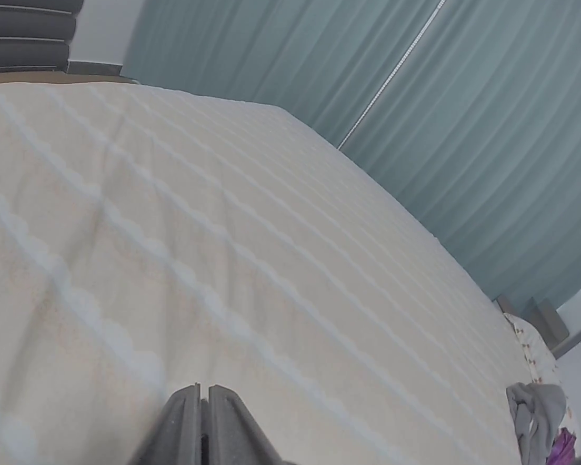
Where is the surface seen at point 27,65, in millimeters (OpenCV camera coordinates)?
(-1394, -1031, 940)

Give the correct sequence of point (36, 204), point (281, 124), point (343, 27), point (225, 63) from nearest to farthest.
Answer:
1. point (36, 204)
2. point (281, 124)
3. point (343, 27)
4. point (225, 63)

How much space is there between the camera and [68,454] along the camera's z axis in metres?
0.072

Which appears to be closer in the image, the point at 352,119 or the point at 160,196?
the point at 160,196

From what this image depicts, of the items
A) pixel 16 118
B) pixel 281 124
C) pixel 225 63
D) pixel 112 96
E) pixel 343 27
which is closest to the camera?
pixel 16 118

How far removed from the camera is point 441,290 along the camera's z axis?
65.1 centimetres

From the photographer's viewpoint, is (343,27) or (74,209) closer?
(74,209)

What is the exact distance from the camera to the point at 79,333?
114 mm

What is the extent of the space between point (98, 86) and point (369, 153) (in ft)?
4.307

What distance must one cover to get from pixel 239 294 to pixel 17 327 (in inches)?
6.39

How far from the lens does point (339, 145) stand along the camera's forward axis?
4.788 ft

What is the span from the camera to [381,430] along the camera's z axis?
0.698 ft

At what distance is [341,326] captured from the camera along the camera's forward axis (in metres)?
0.281

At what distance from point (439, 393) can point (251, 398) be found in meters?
0.295

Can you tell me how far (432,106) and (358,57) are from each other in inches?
16.97

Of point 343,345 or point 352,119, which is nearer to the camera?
point 343,345

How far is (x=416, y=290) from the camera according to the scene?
51.7 centimetres

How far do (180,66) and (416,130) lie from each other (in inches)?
56.06

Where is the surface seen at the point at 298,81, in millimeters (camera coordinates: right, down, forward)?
(78, -799, 1391)

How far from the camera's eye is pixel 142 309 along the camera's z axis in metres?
0.153

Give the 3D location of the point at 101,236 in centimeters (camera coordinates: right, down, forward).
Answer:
(-13.7, 0.1, 16.8)

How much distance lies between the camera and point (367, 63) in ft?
4.212

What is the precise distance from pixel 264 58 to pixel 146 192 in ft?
4.832
